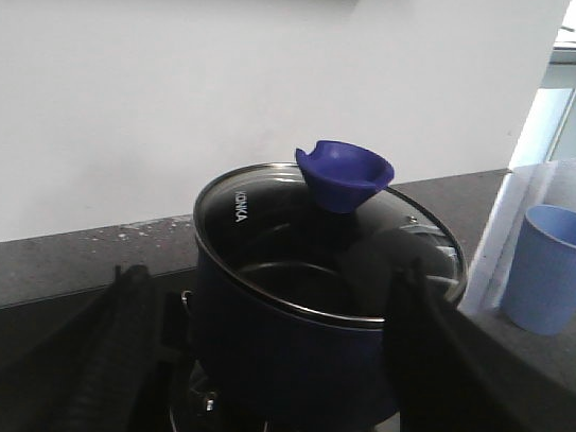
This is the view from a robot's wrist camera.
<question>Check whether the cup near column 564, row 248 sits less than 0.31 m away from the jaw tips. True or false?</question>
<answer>False</answer>
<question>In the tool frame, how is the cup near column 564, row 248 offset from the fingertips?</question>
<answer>Right by 0.255 m; down by 0.162 m; forward by 0.297 m</answer>
